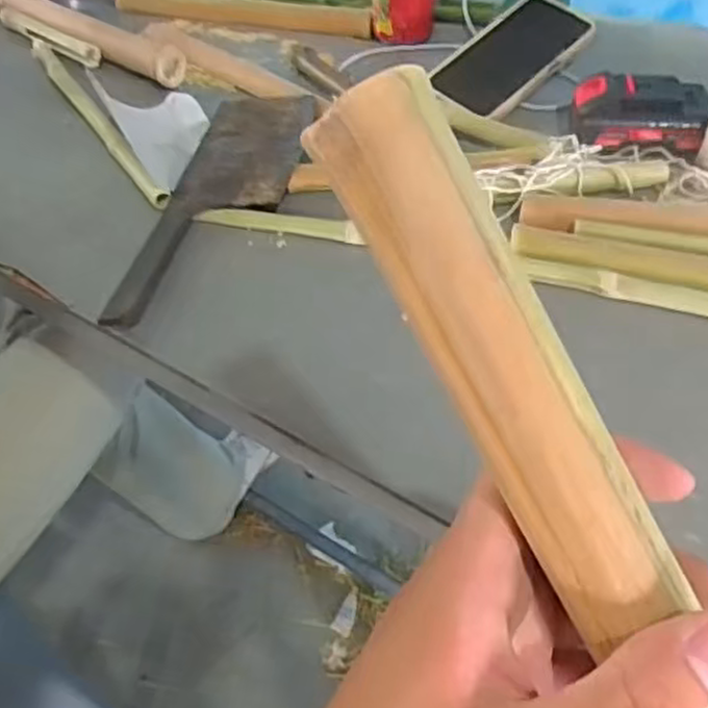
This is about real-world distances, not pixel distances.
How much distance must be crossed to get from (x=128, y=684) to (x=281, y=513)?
1.183ft

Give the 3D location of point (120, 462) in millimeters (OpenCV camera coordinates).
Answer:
(-310, 144, 992)

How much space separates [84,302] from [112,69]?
1.248 feet

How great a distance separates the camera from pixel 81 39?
767 mm

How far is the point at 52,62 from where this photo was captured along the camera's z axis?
0.759 metres

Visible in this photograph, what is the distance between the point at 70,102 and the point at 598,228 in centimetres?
49.0

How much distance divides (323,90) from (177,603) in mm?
820

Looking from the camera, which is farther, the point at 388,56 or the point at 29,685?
the point at 29,685

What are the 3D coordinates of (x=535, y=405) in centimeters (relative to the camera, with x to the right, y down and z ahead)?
(4.6, 1.3, 18.9)

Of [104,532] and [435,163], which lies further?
[104,532]

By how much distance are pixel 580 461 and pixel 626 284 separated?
33.0 cm

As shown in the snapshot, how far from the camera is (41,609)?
1.221 meters

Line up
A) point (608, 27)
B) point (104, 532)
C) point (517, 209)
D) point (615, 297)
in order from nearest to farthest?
point (615, 297) < point (517, 209) < point (608, 27) < point (104, 532)

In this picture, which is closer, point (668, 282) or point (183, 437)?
point (668, 282)

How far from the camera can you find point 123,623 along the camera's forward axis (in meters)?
1.130

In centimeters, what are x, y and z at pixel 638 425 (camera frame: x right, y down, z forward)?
(15.4, 3.9, 40.3)

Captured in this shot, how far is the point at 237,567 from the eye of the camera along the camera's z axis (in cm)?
125.5

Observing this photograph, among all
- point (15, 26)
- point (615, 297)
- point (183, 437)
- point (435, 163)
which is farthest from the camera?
point (183, 437)

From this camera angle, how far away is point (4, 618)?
2.581 ft

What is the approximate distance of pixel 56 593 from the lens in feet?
4.061

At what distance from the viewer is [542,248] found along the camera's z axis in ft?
1.678

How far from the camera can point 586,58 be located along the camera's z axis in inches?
28.58

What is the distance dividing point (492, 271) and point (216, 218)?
414 mm
